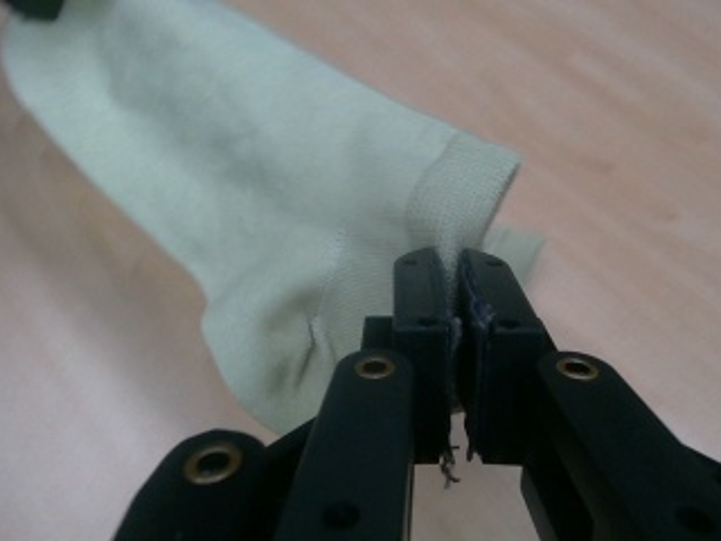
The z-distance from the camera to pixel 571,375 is 67 mm.
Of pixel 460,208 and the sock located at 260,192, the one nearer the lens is pixel 460,208.
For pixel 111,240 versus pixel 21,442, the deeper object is pixel 111,240.
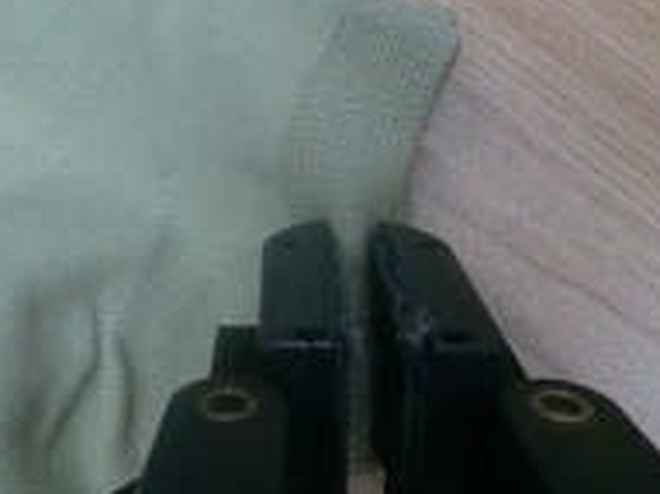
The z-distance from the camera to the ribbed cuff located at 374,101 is 103 mm.
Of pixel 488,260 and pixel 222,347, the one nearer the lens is pixel 222,347.
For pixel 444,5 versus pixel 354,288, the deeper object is pixel 444,5.
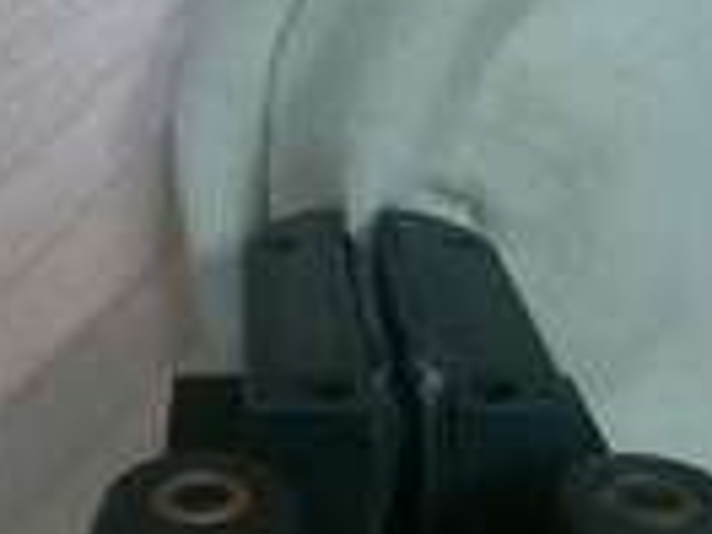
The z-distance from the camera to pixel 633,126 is 114 mm.
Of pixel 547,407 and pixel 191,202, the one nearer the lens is pixel 547,407.
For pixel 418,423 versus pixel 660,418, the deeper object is pixel 660,418.
